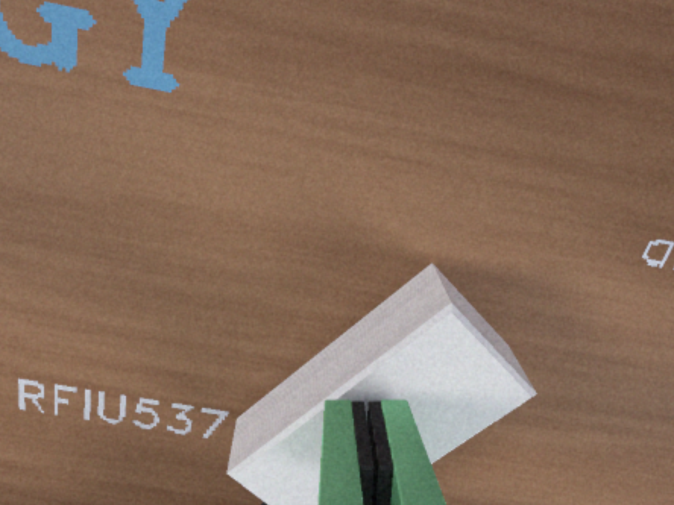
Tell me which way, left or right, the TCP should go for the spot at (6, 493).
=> left
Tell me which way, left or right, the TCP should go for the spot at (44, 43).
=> left
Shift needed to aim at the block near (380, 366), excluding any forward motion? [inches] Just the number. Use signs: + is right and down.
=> [0.1, -0.6]
